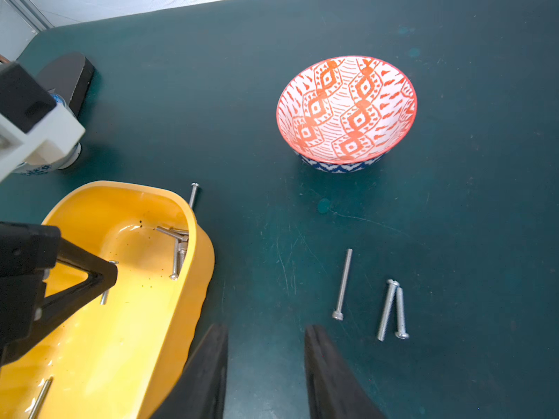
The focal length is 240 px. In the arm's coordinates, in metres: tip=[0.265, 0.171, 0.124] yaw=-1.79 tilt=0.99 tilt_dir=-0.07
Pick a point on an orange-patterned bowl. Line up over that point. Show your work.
Orange-patterned bowl: at (347, 103)
Spot straight below the gripper: (290, 343)
Offset right in the image ≈ 0.078 m
Offset up in the image ≈ 0.215 m
Image right, in the arm's axes = (cos(yaw), sin(yaw)) = (cos(-1.79), sin(-1.79)) = (-0.217, -0.976)
Image up, in the arm's axes = (-sin(yaw), cos(yaw)) = (0.976, -0.217)
Move = offset right · image right + offset up · image up = 0.078 · (-0.217, -0.976) + 0.215 · (0.976, -0.217) = (0.193, -0.123) m
Goal = tip + move = (0.265, 0.171) + (0.193, -0.123) = (0.458, 0.048) m
Distance to move = √(0.193² + (-0.123)²) = 0.229 m
Lined up already (within 0.02 m)? 0.229 ≥ 0.02, so no
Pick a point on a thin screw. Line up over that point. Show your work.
Thin screw: at (401, 333)
Spot straight below the gripper: (290, 343)
Offset right in the image ≈ 0.083 m
Offset up in the image ≈ 0.006 m
Image right, in the arm's axes = (cos(yaw), sin(yaw)) = (cos(-1.79), sin(-1.79)) = (-0.217, -0.976)
Image up, in the arm's axes = (-sin(yaw), cos(yaw)) = (0.976, -0.217)
Move = offset right · image right + offset up · image up = 0.083 · (-0.217, -0.976) + 0.006 · (0.976, -0.217) = (-0.012, -0.082) m
Goal = tip + move = (0.265, 0.171) + (-0.012, -0.082) = (0.253, 0.089) m
Distance to move = √((-0.012)² + (-0.082)²) = 0.083 m
Lined up already (within 0.02 m)? 0.083 ≥ 0.02, so no
